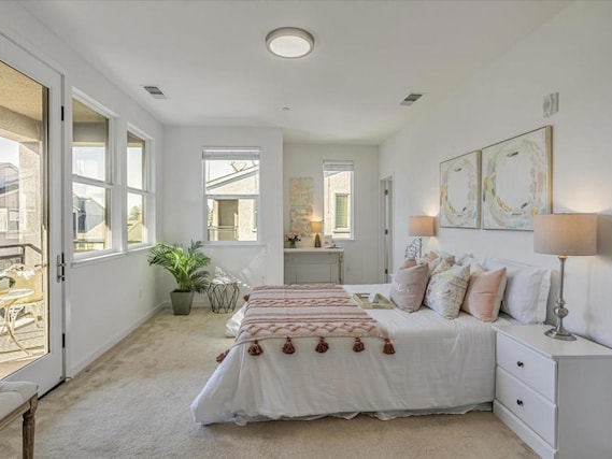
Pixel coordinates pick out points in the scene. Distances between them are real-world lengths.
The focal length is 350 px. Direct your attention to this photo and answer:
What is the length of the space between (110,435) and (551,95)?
11.8 feet

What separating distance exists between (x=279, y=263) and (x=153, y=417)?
317cm

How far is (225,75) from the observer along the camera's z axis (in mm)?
3370

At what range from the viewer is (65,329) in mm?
2864

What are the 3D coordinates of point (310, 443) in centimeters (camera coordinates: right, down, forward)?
(3, 124, 203)

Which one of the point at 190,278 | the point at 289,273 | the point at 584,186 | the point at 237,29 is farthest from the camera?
the point at 289,273

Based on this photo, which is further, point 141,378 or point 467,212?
point 467,212

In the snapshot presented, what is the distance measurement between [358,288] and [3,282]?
284cm

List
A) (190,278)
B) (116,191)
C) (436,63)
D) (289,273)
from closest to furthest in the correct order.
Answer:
(436,63) < (116,191) < (190,278) < (289,273)

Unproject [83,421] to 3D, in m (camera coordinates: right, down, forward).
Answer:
(-1.43, 1.23, 2.26)

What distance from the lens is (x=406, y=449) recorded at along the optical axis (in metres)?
1.97

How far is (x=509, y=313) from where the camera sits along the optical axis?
8.43ft

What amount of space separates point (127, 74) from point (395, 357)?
347 cm

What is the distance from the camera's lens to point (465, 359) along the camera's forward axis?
2.30 meters

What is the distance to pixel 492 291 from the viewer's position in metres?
2.52

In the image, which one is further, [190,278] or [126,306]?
[190,278]

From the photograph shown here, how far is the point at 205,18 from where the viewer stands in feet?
7.98

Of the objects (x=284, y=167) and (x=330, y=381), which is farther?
(x=284, y=167)

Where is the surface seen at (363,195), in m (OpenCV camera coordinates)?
(1.07, -0.65, 6.55)

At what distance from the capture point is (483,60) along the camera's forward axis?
9.81 feet

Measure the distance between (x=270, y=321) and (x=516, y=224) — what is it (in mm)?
2023

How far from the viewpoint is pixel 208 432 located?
2.13m

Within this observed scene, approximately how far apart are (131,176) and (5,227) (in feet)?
7.33
